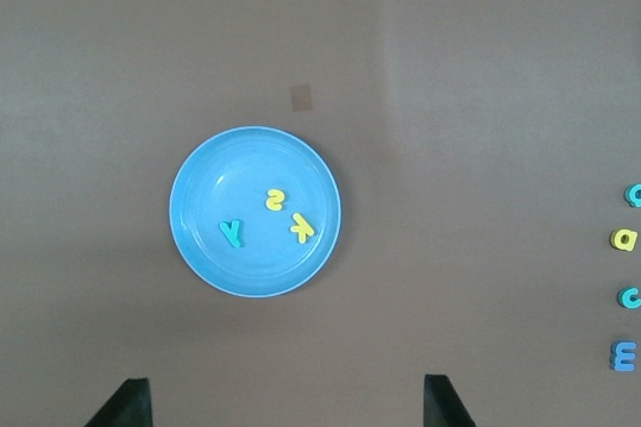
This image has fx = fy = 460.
What is the distance between the camera and the blue plate at pixel (256, 242)?
(A) 79.3 inches
(B) 41.5 inches
(C) 21.7 inches
C

Tell me how wide the blue plate at pixel (256, 242) is.
(A) 5.1 inches
(B) 7.7 inches
B

